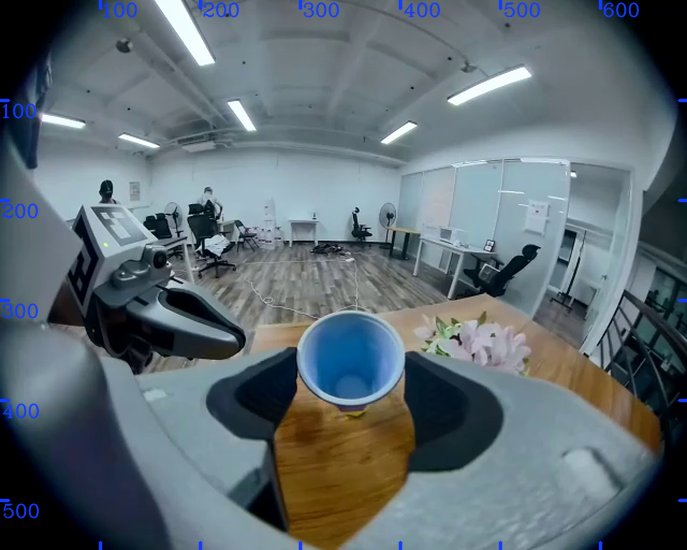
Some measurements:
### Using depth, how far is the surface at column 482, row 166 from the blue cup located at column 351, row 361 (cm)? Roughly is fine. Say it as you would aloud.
Three hundred ninety-seven centimetres

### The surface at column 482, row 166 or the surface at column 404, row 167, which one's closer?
The surface at column 482, row 166

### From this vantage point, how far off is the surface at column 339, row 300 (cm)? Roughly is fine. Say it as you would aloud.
Two hundred six centimetres

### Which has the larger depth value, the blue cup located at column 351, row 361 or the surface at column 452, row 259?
The surface at column 452, row 259

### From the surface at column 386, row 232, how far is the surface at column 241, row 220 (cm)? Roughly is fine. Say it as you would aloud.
Four hundred sixty-two centimetres

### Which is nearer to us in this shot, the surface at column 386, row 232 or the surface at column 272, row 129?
The surface at column 272, row 129

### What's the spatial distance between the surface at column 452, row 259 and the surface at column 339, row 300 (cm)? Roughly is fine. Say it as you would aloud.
Two hundred seventy-five centimetres

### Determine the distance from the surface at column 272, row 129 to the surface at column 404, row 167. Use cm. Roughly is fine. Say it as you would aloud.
Four hundred nineteen centimetres

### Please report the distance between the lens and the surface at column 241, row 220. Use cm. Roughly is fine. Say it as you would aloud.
Four hundred twenty-one centimetres

